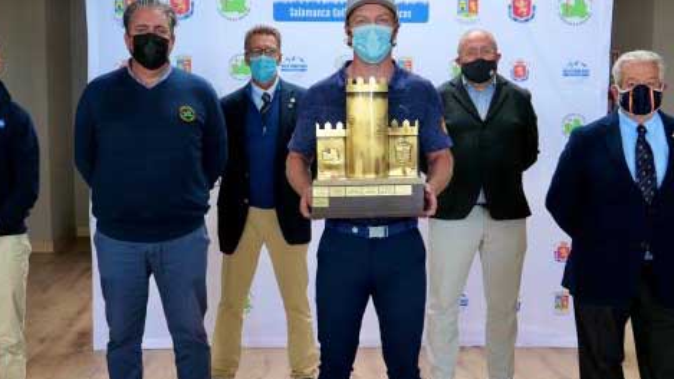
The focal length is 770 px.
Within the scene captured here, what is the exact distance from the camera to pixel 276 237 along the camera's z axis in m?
3.46

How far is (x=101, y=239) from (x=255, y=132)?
90cm

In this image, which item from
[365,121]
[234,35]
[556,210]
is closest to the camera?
[365,121]

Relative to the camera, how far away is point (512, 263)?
11.5ft

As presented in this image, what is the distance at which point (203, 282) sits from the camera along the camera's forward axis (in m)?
2.87

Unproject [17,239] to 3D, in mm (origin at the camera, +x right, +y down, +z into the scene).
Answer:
(-1154, 180, 2768)

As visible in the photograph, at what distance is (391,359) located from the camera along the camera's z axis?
2367 millimetres

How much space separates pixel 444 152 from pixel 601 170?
510 millimetres

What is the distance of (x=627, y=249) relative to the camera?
8.06 ft

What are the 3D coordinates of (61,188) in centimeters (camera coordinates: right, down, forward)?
(-272, -1, 755)

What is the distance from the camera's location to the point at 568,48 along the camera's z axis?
4.19 meters

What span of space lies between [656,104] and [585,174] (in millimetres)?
306

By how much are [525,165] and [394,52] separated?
1.05 meters

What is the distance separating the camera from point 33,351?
4.24 meters

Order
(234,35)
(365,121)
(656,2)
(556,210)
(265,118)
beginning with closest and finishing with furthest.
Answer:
1. (365,121)
2. (556,210)
3. (265,118)
4. (234,35)
5. (656,2)

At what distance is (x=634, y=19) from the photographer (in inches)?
304

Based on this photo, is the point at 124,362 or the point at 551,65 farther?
the point at 551,65

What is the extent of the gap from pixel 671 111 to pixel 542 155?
373 cm

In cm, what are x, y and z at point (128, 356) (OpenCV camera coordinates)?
(-75, 61, 280)

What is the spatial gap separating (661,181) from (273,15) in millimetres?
2282

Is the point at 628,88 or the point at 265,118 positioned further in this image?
the point at 265,118

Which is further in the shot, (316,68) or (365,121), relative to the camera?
(316,68)

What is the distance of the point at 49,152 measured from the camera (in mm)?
7230
